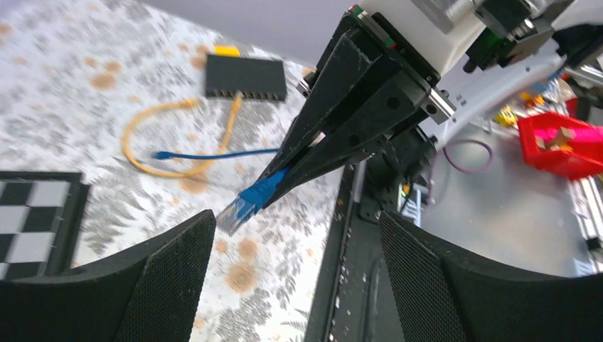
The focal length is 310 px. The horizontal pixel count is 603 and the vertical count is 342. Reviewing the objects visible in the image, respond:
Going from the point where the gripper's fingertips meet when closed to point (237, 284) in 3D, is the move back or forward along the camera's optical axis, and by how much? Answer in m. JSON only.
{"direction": "forward", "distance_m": 0.281}

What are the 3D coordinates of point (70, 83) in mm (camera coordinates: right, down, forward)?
(-409, -159, 532)

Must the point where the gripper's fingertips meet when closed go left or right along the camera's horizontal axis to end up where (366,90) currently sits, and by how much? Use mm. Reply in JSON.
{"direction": "right", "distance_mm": 37}

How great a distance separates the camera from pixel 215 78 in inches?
23.15

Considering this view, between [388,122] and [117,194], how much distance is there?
438 millimetres

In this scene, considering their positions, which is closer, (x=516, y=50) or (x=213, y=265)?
(x=516, y=50)

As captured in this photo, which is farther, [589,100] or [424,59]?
[589,100]

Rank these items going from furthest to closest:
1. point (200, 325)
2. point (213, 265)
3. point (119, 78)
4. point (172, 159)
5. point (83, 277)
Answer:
point (119, 78) → point (172, 159) → point (213, 265) → point (200, 325) → point (83, 277)

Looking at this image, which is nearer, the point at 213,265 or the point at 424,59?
the point at 424,59

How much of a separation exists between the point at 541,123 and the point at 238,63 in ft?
2.346

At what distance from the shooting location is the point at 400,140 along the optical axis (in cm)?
46.4

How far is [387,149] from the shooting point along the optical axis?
0.483 meters

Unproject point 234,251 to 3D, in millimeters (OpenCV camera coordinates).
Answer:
(-102, 115, 453)

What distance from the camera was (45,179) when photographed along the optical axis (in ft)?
1.325

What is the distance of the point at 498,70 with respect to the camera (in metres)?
0.412

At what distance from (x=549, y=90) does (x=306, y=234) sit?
0.877m

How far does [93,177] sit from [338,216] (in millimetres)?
391

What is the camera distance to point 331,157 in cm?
18.7

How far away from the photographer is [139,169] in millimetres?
482

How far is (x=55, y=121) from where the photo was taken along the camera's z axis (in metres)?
0.490

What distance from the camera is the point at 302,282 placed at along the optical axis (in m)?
0.454

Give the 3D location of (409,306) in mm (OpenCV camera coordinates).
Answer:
(39, 48, 111)

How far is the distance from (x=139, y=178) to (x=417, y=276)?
1.561 ft

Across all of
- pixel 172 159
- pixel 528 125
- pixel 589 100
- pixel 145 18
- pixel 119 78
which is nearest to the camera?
pixel 172 159

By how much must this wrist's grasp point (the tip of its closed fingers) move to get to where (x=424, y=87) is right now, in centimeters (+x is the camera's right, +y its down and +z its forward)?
(6.4, -6.2, 0.6)

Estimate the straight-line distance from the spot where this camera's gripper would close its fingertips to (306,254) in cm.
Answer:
34.5

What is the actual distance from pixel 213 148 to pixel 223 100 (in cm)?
11.5
